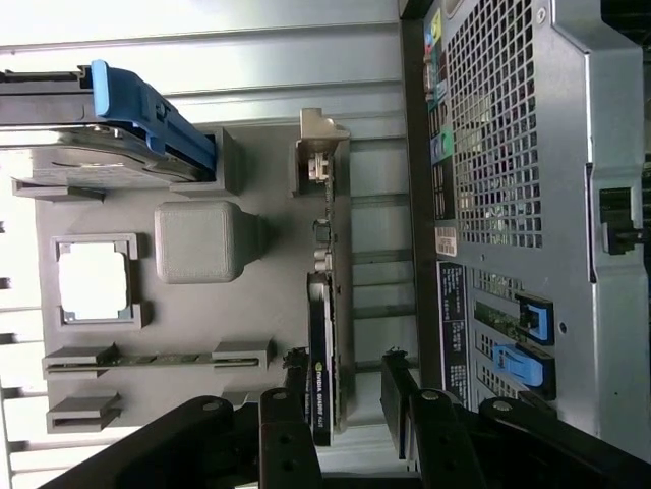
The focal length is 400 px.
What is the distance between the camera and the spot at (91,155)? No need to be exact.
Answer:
0.15 m.
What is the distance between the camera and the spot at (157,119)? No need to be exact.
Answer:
0.15 m.
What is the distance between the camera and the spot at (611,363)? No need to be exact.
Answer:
0.12 m.
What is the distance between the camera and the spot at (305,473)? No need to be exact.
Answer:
0.07 m.
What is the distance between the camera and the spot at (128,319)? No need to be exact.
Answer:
0.27 m.
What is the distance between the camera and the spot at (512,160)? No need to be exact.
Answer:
0.16 m.
